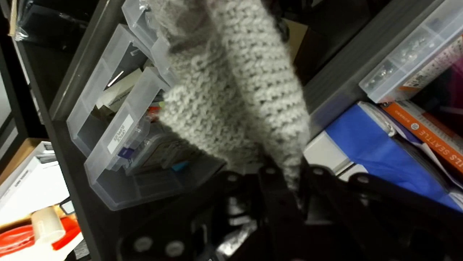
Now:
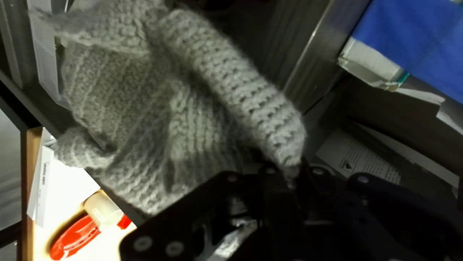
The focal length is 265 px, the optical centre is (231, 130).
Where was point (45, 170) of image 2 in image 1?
[24, 175]
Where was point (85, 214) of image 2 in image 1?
[28, 223]
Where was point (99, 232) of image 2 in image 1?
[31, 244]
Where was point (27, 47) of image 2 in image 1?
[72, 98]
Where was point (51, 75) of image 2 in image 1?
[78, 122]
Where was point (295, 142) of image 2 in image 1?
moved
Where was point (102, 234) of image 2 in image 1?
[31, 248]
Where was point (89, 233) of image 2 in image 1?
[20, 242]
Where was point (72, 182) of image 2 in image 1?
[37, 192]
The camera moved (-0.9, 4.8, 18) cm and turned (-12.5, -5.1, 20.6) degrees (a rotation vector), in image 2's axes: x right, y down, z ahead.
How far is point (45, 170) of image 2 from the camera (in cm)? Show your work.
In image 1: (24, 175)
Lens distortion: small
Corrected for the turn = (24, 175) rotated by (12.5, 5.1, -20.6) degrees = (82, 176)
Disparity in x = 82 - 45 = 37 px
Pixels from centre = 82 - 231 = -149 px
Depth = (focal length × move right - pixels from centre × move ahead) / disparity = (265 × (-0.9) - (-149) × 18) / 37 = (-238.5 - (-2682)) / 37 = 2443.5 / 37 = 66.0 cm
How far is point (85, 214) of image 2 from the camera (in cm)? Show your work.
In image 1: (28, 223)
Lens distortion: small
Corrected for the turn = (28, 223) rotated by (12.5, 5.1, -20.6) degrees = (105, 212)
Disparity in x = 105 - 85 = 20 px
Pixels from centre = 105 - 231 = -126 px
Depth = (focal length × move right - pixels from centre × move ahead) / disparity = (265 × (-0.9) - (-126) × 18) / 20 = (-238.5 - (-2268)) / 20 = 2029.5 / 20 = 101.5 cm
